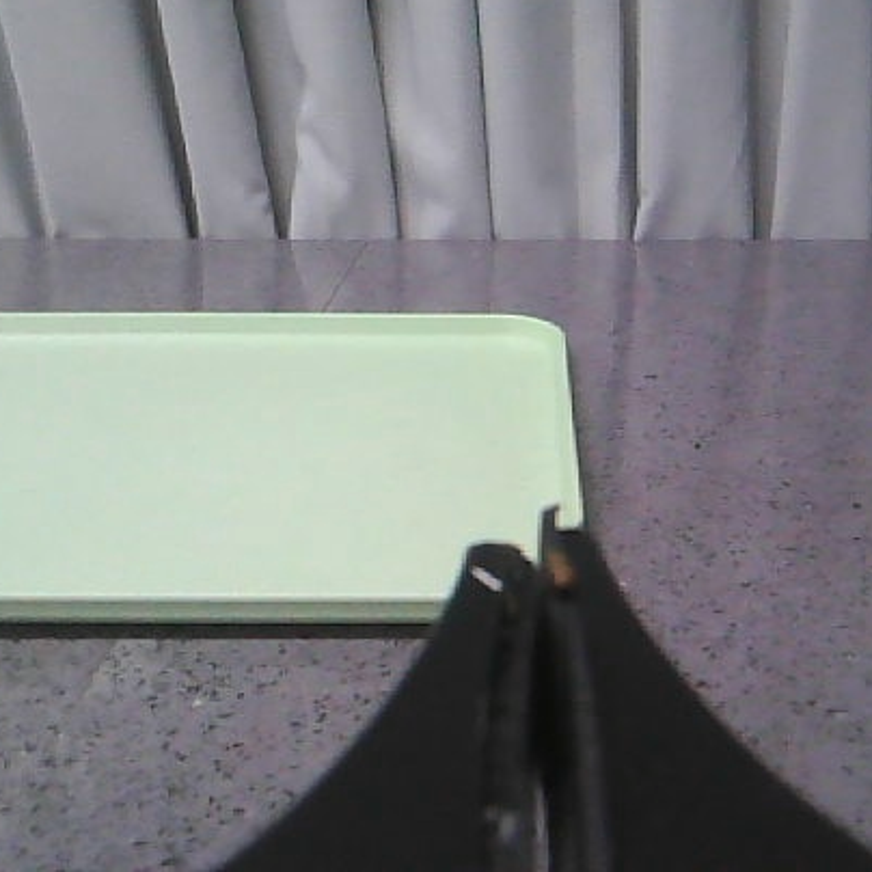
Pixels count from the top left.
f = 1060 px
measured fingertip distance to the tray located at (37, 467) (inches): 13.4
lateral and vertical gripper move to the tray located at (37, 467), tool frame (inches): 7.3 to the left / 4.7 down
